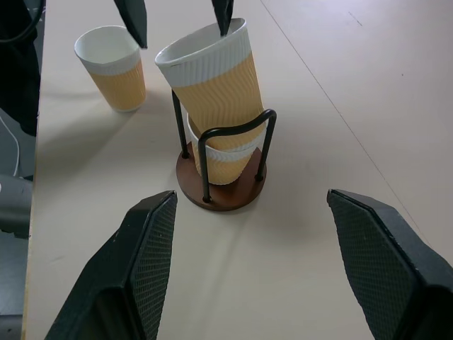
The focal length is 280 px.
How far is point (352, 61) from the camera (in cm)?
45.1
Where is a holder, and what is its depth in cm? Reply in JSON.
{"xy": [235, 195], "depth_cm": 30.6}
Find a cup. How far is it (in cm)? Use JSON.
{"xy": [107, 51], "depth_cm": 35.7}
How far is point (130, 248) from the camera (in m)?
0.066
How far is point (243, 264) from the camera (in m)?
0.277
